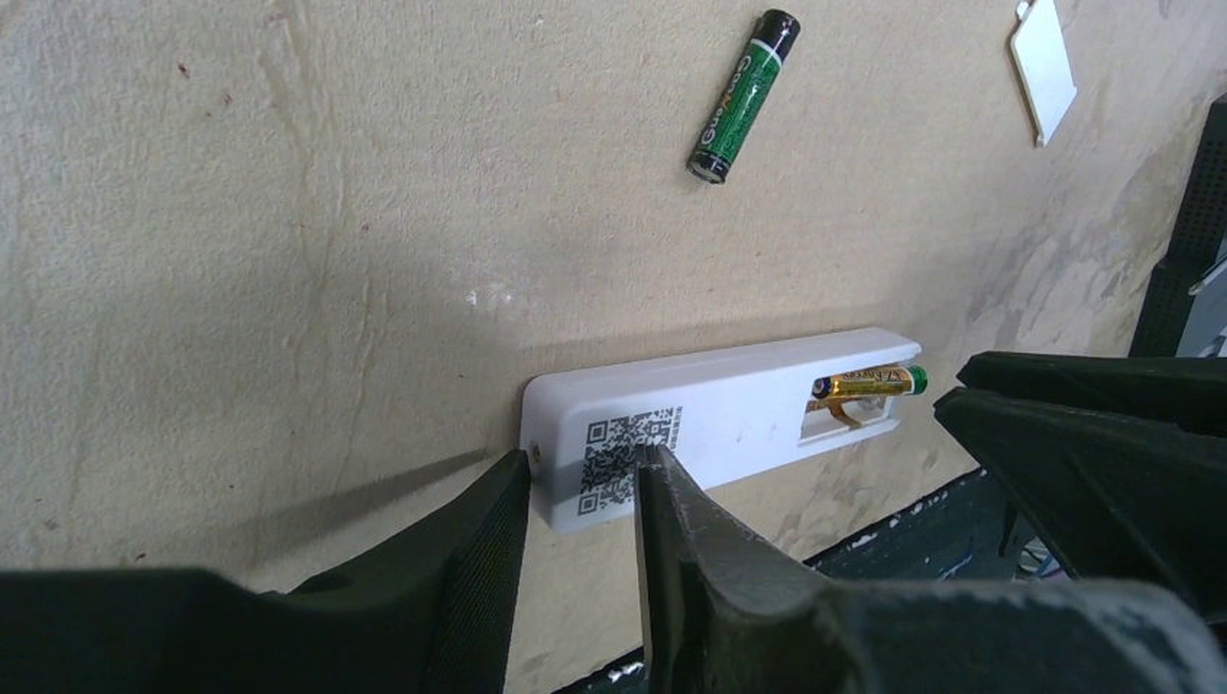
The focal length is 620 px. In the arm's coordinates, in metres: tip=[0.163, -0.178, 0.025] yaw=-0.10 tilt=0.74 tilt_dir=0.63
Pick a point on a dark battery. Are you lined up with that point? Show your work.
Dark battery: at (743, 83)
Going straight down, the gripper lands at: (589, 454)
Offset right in the image ≈ 0.050 m
Offset up in the image ≈ 0.083 m
Image right, in the arm's axes = (cos(yaw), sin(yaw)) = (cos(-0.10), sin(-0.10)) = (0.995, -0.100)
Image up, in the arm's axes = (-sin(yaw), cos(yaw)) = (0.100, 0.995)
Move = offset right × image right + offset up × image up = 0.050 × (0.995, -0.100) + 0.083 × (0.100, 0.995) = (0.058, 0.078) m
Goal = tip + move = (0.163, -0.178) + (0.058, 0.078) = (0.221, -0.100) m
Length of the move = √(0.058² + 0.078²) = 0.097 m
Lined up (within 0.02 m)? 0.097 ≥ 0.02, so no
